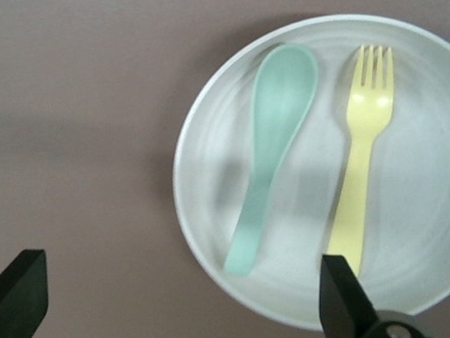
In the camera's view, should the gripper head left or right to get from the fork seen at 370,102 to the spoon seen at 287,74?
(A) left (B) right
A
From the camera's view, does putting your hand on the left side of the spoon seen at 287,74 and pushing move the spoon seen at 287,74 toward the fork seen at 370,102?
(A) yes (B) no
A
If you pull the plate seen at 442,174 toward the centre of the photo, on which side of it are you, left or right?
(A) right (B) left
B
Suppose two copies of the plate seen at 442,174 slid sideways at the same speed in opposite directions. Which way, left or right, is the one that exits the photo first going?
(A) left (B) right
B
